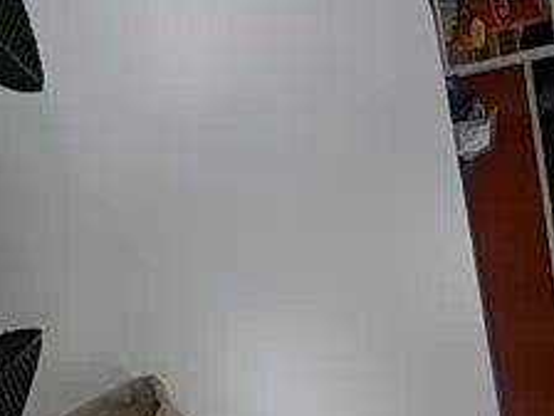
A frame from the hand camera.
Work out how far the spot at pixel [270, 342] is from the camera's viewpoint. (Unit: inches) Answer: 14.6 inches
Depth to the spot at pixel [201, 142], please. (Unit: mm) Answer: 333 millimetres
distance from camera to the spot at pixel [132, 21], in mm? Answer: 301 millimetres
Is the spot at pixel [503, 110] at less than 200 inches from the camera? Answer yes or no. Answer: Yes
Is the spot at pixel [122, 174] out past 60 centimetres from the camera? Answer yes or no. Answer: No
